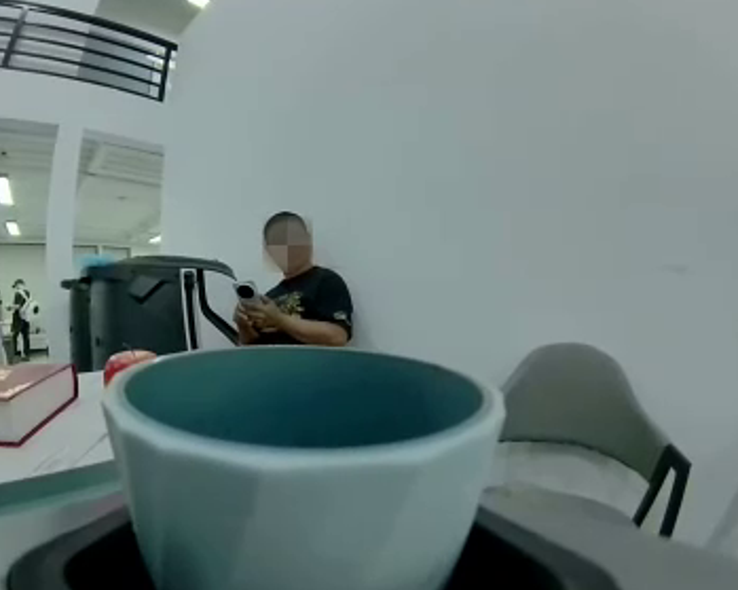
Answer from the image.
Between point x=117, y=345 and point x=34, y=140, the one that lies farther from the camera is point x=34, y=140.
In this photo, of point x=104, y=199 and point x=218, y=225, the one closer to the camera is point x=218, y=225.
The distance from the camera to point x=271, y=157 is 1.54 m.
Comparing how far point x=572, y=536 and point x=134, y=280 are from the camera, the nearer is point x=572, y=536.
distance from point x=34, y=140 to point x=572, y=536 is roughly 3.94 m
As the crow flies, point x=104, y=199 to point x=117, y=345 is 4.22 m.
